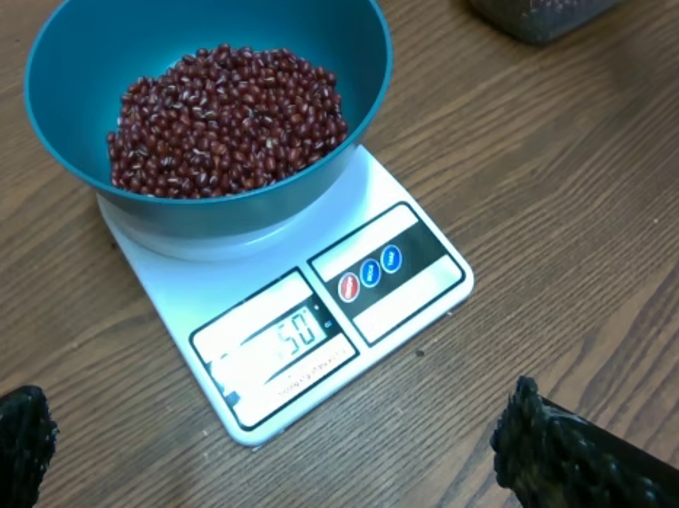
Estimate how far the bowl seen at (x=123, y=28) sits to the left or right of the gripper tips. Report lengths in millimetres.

Best guess: 89 millimeters left.

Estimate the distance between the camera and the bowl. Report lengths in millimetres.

About 261 millimeters.

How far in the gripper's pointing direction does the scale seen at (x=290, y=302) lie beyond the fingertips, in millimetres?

138 millimeters forward.

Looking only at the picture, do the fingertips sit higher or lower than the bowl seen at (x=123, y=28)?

The fingertips are lower in the picture.

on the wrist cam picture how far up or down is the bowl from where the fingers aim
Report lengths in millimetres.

Roughly 67 millimeters up.

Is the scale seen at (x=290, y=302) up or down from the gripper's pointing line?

Shift down.

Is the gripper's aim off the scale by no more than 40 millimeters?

No.

